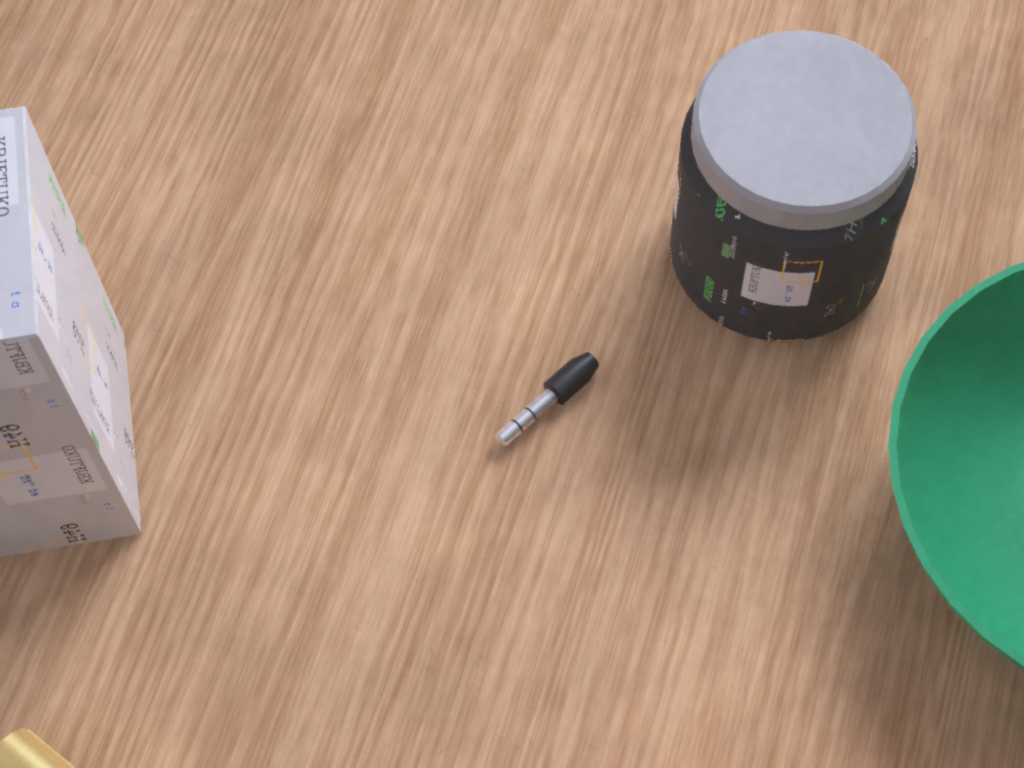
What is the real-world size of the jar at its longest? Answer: 0.123 m.
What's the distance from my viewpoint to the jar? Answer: 0.666 m.
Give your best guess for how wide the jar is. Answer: 0.087 m.
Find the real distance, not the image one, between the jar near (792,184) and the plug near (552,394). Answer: 0.131 m.
